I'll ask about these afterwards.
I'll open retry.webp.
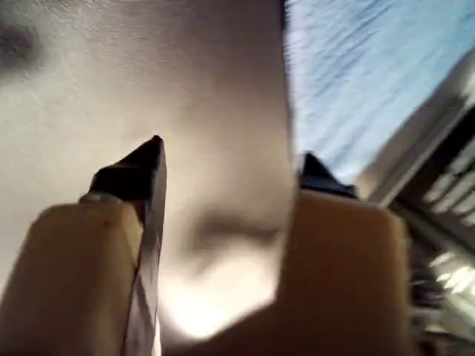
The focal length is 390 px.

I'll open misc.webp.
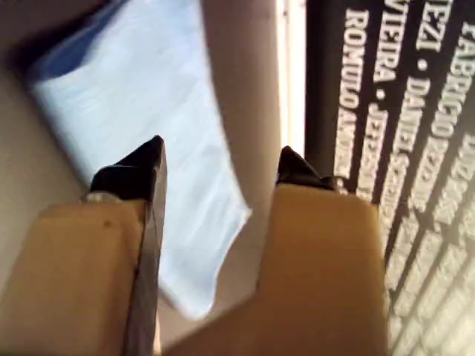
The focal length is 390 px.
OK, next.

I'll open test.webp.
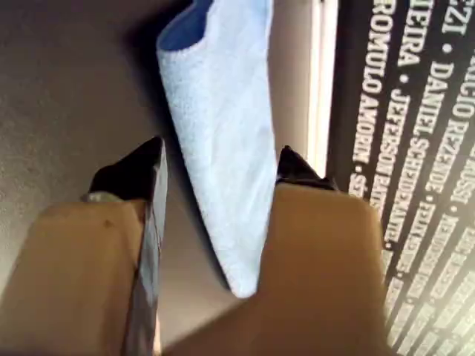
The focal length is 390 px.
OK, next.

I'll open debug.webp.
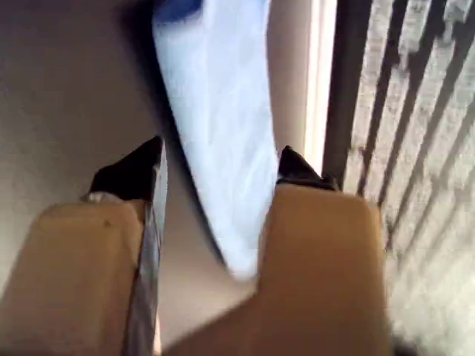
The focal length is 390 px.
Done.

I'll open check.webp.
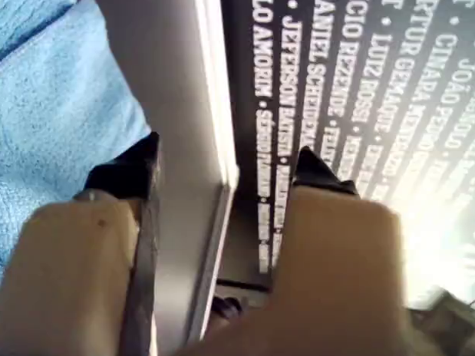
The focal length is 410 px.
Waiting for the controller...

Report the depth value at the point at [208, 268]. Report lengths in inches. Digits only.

30.6

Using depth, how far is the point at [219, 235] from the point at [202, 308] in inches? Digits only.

5.8

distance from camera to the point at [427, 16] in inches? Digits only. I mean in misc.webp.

17.4

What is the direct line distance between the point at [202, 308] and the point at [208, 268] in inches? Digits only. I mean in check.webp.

3.1

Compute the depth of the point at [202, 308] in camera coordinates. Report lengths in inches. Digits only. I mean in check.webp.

29.0

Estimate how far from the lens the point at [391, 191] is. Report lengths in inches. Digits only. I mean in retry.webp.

27.2

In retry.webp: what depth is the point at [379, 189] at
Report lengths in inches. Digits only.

27.4

